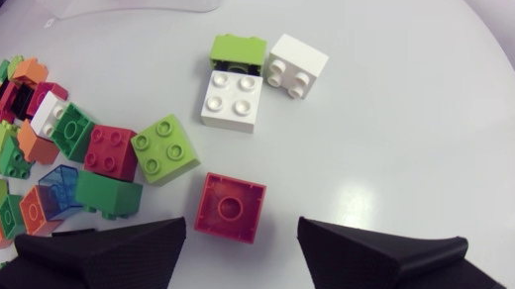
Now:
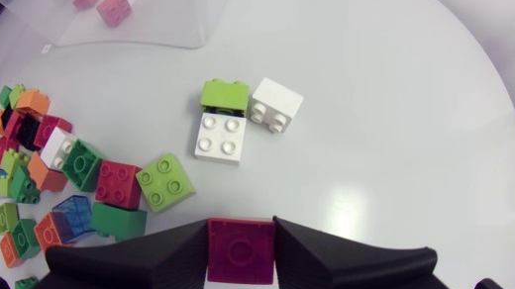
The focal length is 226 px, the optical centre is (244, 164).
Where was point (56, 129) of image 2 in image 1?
[49, 93]
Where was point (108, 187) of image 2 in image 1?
[98, 154]
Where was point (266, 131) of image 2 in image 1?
[285, 96]
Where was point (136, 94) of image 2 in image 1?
[139, 57]
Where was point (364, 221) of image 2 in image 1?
[393, 204]
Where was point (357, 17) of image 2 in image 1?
out of view
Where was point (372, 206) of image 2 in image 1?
[401, 188]
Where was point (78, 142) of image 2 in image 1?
[71, 106]
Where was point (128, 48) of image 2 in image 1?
[134, 14]
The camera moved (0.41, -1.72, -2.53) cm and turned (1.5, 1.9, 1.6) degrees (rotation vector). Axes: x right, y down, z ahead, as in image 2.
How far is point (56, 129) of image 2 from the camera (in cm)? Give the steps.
Same point in image 1: (49, 93)
Lens distortion: too large to triangulate
Depth by eye ~ 13.9 cm
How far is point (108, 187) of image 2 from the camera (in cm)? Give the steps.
Same point in image 1: (98, 154)
Lens distortion: too large to triangulate
Depth by eye ~ 14.4 cm
